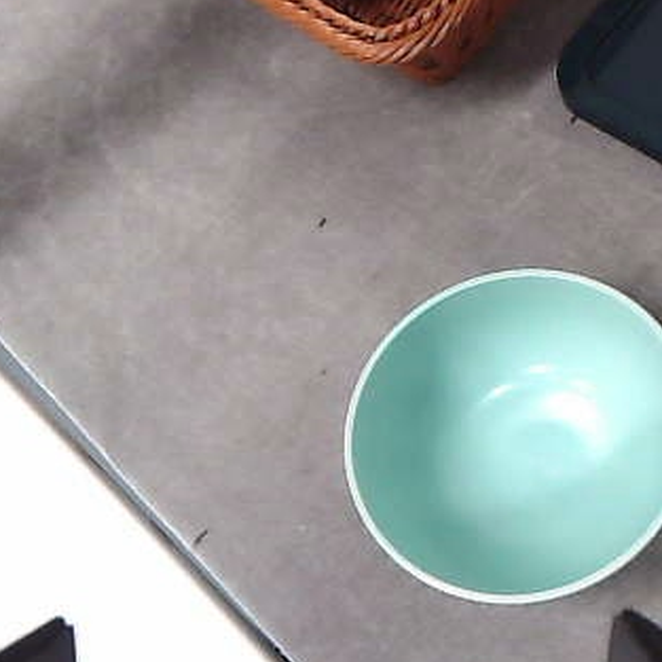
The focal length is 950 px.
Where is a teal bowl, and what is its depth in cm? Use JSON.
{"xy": [521, 430], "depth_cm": 37.5}
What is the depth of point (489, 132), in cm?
43.4
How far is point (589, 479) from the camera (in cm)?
35.8
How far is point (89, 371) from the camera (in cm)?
47.7
